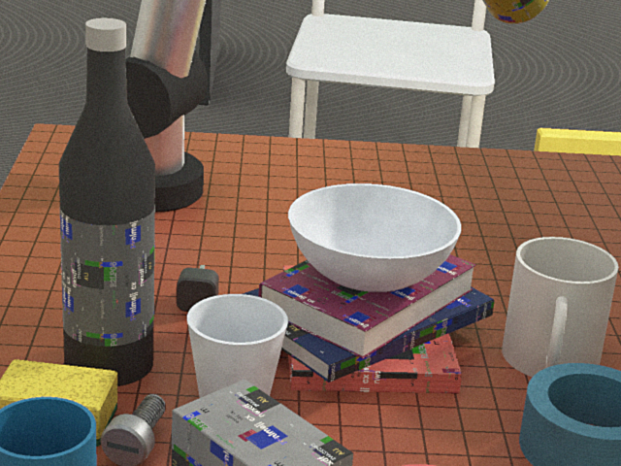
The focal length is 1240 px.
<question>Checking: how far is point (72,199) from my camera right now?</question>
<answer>38.1 inches</answer>
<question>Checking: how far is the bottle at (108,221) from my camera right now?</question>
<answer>38.1 inches</answer>
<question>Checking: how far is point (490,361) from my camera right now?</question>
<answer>43.7 inches</answer>
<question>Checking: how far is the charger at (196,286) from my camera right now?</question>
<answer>44.9 inches</answer>
